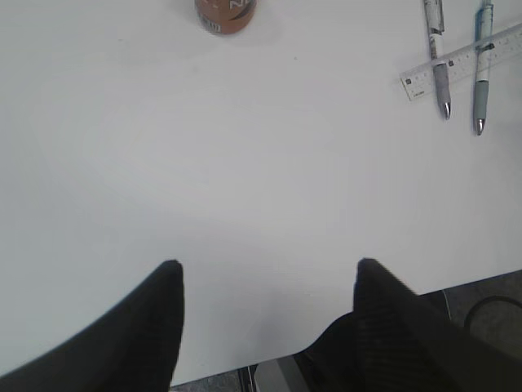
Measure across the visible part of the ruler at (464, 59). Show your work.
True span ≈ 3.0 cm
Edge pixels: (460, 49), (471, 75)
Span in pixels = √((471 - 460)² + (75 - 49)²) = 28 px
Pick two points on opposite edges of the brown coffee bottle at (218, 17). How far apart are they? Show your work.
True span ≈ 4.8 cm
Edge pixels: (199, 17), (251, 17)
Span in pixels = 251 - 199 = 52 px
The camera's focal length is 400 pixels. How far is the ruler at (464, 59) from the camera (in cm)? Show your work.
Distance = focal length × true span / span in pixels = 400 × 3.0 / 28 = 42.9 cm
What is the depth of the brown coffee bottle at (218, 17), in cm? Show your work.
Distance = focal length × true span / span in pixels = 400 × 4.8 / 52 = 36.9 cm
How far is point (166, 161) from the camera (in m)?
0.38
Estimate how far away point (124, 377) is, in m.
0.07
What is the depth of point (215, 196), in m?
0.38
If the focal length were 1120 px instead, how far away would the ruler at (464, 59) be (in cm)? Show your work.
Distance = focal length × true span / span in pixels = 1120 × 3.0 / 28 = 120.0 cm
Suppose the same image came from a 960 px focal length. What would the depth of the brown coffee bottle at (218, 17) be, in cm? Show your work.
Distance = focal length × true span / span in pixels = 960 × 4.8 / 52 = 88.6 cm
